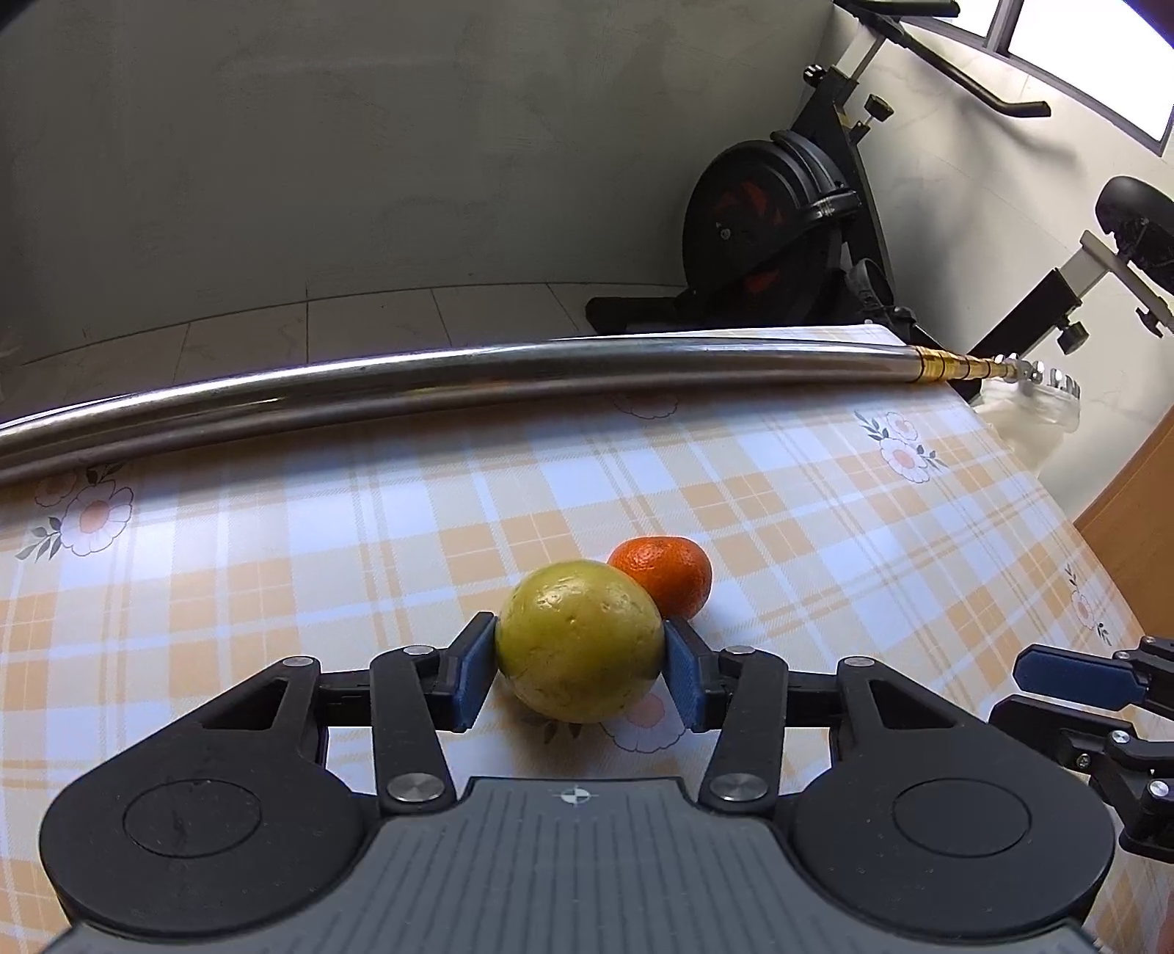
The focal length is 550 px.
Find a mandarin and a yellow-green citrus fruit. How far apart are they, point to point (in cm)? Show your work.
Mandarin: pixel (665, 574), depth ≈ 17.0 cm
Yellow-green citrus fruit: pixel (579, 637), depth ≈ 12.5 cm
Difference in the image plane ≈ 2.8 cm
Depth difference = 17.0 − 12.5 = 4.5 cm
Total distance = √(difference in the image plane² + depth difference²) = √(2.8² + 4.5²) = 5.3 cm
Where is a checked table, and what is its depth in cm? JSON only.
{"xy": [293, 528], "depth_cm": 18.5}
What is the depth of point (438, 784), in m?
0.06
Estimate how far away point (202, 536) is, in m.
0.17
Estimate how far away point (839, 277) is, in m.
0.90
